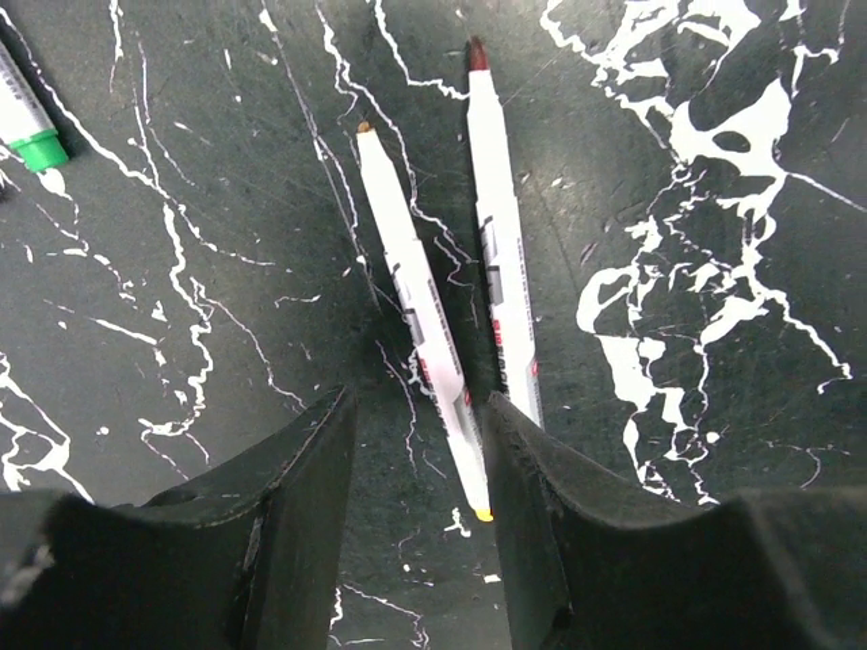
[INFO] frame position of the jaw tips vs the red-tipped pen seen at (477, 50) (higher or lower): Lower
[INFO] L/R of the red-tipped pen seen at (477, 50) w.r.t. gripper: Right
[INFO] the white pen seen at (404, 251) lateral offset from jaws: Left: 0.003 m
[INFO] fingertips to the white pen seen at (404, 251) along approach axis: 0.019 m
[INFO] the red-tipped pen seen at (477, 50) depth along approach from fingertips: 0.038 m
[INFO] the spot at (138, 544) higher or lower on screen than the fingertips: Lower
